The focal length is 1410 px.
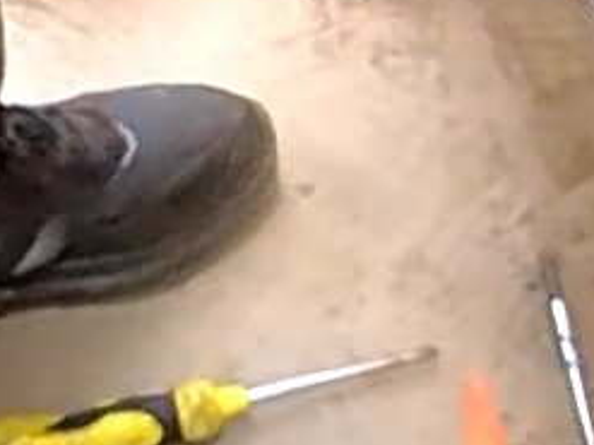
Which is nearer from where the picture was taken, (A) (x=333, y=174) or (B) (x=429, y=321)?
(B) (x=429, y=321)

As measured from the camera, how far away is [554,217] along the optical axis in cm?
66.2

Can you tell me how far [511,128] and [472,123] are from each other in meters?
0.020

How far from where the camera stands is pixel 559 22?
77.5 cm

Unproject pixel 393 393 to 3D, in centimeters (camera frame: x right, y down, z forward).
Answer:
(4.1, 7.3, 60.4)

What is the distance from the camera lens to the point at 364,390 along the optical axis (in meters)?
0.604

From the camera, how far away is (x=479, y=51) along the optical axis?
0.746m

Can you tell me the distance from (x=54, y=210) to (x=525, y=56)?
0.279m

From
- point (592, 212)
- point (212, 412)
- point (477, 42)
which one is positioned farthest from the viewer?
point (477, 42)

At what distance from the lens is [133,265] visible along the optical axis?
64.2 centimetres

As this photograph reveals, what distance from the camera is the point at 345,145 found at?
71.0 cm

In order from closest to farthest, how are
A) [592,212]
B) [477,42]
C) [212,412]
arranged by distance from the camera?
[212,412]
[592,212]
[477,42]

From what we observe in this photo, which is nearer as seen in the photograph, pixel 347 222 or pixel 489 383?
pixel 489 383

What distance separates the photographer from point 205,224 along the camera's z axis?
64.4cm

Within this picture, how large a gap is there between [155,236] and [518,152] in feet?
0.614

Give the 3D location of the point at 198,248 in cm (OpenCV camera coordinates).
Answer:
(-4.5, 1.2, 64.7)

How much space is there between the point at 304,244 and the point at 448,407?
113mm

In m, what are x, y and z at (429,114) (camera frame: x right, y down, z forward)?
(0.068, -0.056, 0.720)

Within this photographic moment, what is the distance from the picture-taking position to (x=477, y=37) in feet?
2.468

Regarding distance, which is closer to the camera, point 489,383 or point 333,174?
point 489,383

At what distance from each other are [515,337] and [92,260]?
0.191 meters

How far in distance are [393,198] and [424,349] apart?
9.5 cm

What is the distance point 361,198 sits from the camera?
26.94 inches
